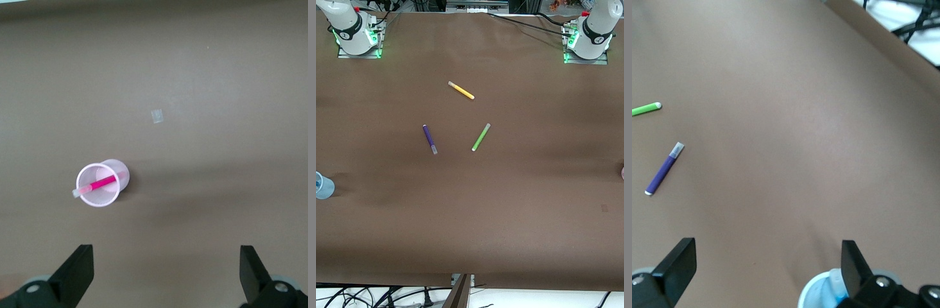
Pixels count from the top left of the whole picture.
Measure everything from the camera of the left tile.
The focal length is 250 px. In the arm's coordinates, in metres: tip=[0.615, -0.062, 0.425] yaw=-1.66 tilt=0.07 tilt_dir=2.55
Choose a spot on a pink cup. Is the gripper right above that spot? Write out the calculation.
Pink cup: at (122, 175)
Going straight down, the gripper lands at: (185, 155)
Gap right in the picture ≈ -0.138 m
Gap up in the picture ≈ -0.034 m
Picture right, in the arm's axes = (cos(yaw), sin(yaw)) = (cos(-1.66), sin(-1.66)) = (-0.089, -0.996)
Picture up, in the arm's axes = (-sin(yaw), cos(yaw)) = (0.996, -0.089)
Move = gap right × picture right + gap up × picture up = -0.138 × (-0.089, -0.996) + (-0.034) × (0.996, -0.089) = (-0.022, 0.140) m
Target = tip + move = (0.615, -0.062) + (-0.022, 0.140) = (0.593, 0.078) m
Distance to move = √((-0.022)² + 0.140²) = 0.142 m
Lined up (within 0.02 m)? 0.142 ≥ 0.02, so no
